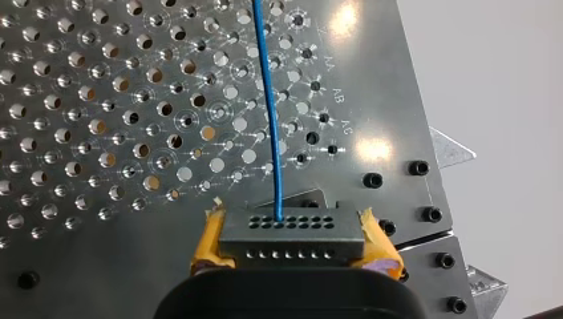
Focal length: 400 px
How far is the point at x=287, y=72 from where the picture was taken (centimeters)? The point at x=287, y=72 sits about 24.1 centimeters away.
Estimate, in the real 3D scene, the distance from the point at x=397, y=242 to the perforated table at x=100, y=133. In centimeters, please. Around 19.1 centimeters, point to point.
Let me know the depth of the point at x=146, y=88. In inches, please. 9.2 inches or so.
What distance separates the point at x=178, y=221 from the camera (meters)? Depth: 0.239 meters.
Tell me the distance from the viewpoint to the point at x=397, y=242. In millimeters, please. It's about 250 millimeters away.
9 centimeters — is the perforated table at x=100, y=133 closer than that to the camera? No
